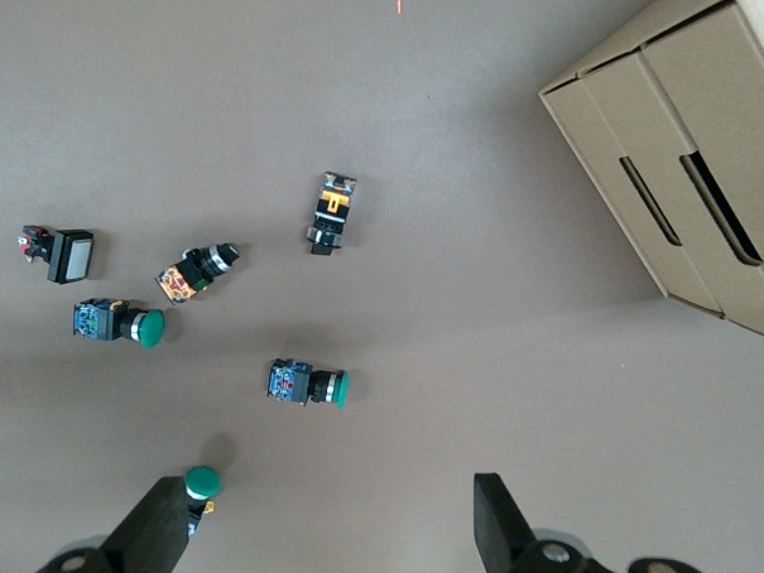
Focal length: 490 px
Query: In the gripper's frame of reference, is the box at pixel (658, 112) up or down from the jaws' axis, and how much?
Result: up by 16.2 cm
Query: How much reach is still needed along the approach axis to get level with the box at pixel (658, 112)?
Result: 15.4 cm
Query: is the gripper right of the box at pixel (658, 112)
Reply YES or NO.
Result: NO
